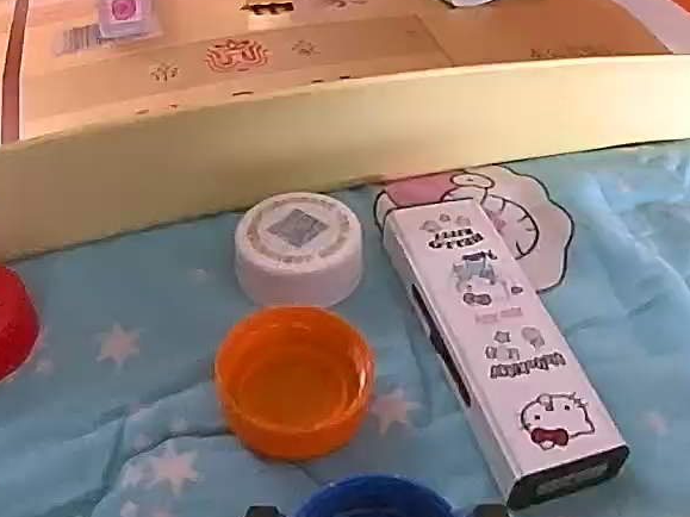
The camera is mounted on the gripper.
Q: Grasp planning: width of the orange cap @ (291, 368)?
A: 3.0 centimetres
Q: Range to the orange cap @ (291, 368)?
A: 14.3 centimetres
